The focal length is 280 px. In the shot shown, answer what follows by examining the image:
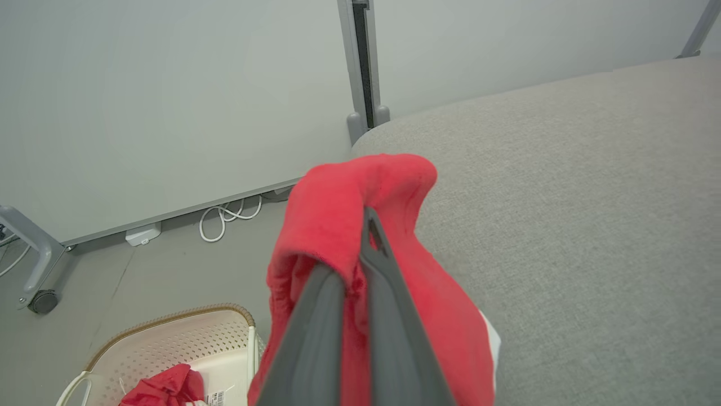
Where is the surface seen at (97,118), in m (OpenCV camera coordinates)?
(-0.589, -0.187, 0.595)

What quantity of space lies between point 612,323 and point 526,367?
0.07 meters

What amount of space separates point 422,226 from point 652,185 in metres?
0.23

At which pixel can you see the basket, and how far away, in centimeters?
(169, 318), 46.8 centimeters

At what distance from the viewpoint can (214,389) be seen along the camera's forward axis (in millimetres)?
509

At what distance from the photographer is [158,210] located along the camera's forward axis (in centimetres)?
79.1

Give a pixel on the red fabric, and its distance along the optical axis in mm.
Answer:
(338, 215), 85 mm

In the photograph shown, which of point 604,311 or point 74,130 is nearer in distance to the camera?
point 604,311

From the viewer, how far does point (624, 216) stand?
24.0 cm

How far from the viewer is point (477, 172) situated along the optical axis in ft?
1.04

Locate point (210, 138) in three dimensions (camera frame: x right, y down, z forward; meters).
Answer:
(-0.376, -0.158, 0.693)

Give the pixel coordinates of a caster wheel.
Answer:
[42, 301]

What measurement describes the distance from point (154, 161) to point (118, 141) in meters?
0.09

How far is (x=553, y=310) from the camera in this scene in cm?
20.2

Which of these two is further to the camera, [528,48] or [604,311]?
[528,48]

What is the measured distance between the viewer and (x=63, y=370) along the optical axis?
22.55 inches

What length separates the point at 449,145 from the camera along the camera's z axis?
0.37m

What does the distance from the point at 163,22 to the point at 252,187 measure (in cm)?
43.8

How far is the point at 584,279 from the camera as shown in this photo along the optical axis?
211 millimetres

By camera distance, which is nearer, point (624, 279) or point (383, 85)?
point (624, 279)

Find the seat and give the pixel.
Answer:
(563, 198)
